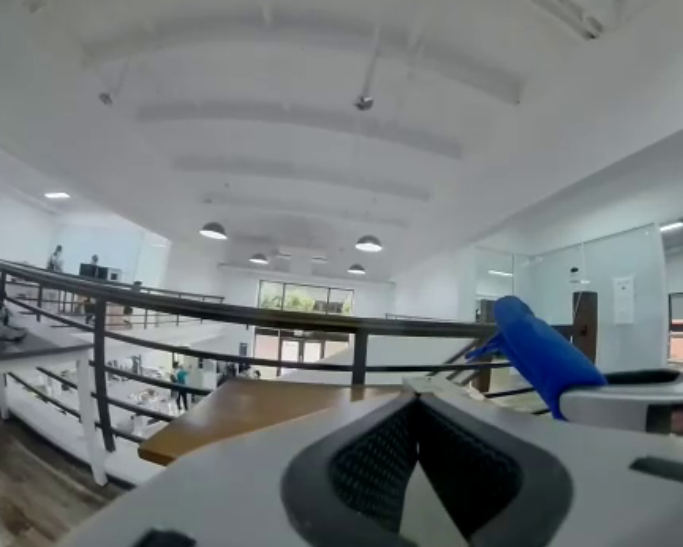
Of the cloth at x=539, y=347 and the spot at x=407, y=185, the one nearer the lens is the cloth at x=539, y=347.
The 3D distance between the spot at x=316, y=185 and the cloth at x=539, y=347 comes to 480cm.
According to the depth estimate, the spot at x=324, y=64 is 227cm from the camera.
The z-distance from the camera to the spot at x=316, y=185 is 455cm.
